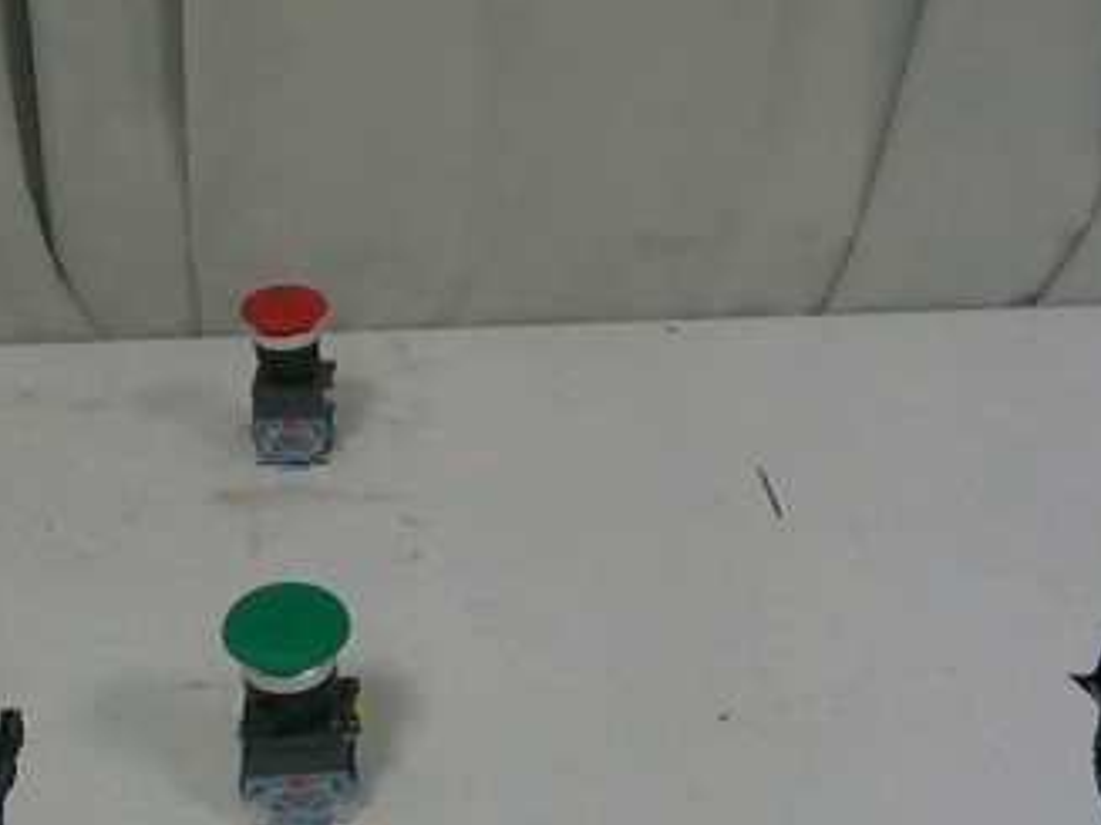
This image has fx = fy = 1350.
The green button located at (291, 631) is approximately 38 millimeters in width.
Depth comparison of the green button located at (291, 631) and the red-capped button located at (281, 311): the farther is the red-capped button.
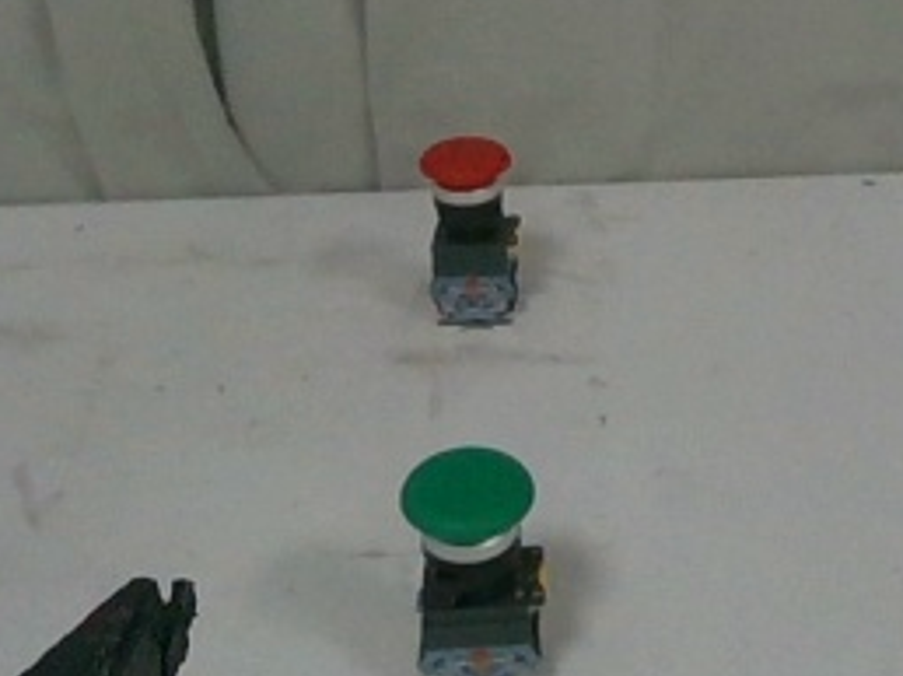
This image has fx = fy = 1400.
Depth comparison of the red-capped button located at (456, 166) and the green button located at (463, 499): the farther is the red-capped button.
